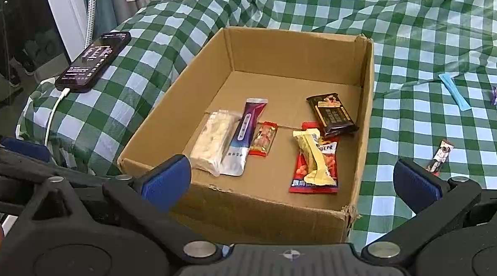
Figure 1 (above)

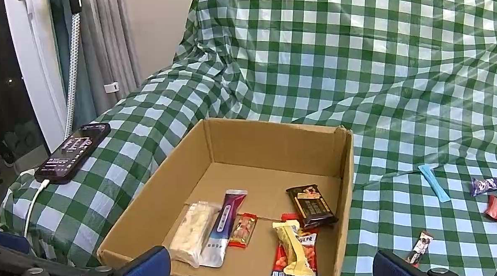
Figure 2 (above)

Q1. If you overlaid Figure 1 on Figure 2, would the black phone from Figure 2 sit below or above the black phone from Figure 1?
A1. Below

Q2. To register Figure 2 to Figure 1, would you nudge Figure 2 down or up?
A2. Up

